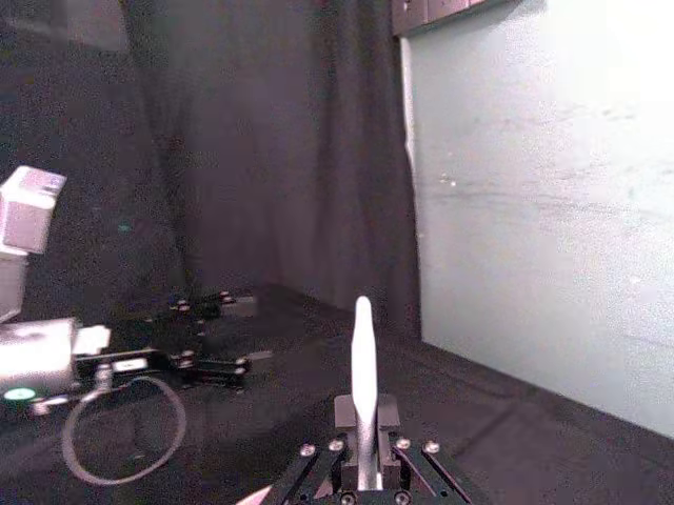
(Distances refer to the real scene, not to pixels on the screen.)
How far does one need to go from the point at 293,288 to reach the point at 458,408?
1.819 feet

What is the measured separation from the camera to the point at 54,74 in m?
0.632

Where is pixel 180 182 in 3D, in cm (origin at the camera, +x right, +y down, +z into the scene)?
(-28.9, -13.2, 76.7)

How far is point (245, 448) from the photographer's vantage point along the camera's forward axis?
385mm

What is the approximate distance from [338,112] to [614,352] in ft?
2.143

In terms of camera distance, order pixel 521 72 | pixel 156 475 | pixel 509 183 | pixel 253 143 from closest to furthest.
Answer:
1. pixel 156 475
2. pixel 521 72
3. pixel 509 183
4. pixel 253 143

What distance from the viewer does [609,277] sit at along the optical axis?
0.639m

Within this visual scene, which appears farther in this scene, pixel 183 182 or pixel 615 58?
pixel 183 182

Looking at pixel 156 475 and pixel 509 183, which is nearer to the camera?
pixel 156 475

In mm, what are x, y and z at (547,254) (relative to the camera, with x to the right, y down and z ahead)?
(362, 1, 709)

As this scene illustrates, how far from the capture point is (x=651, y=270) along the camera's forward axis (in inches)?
23.41

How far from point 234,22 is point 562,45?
0.550m

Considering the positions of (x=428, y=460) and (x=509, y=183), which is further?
(x=509, y=183)

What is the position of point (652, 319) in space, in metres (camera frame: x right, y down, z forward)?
(0.466, 0.097, 0.606)

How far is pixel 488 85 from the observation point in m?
0.729

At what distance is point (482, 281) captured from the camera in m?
0.821

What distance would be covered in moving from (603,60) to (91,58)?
0.775m

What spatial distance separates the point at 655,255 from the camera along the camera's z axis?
1.927ft

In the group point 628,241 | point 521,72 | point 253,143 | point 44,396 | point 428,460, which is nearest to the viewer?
point 428,460

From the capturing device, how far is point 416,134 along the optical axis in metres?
0.877

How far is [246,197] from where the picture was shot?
0.834 meters

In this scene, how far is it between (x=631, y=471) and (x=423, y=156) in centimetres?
67.1

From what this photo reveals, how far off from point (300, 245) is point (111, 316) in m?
0.387
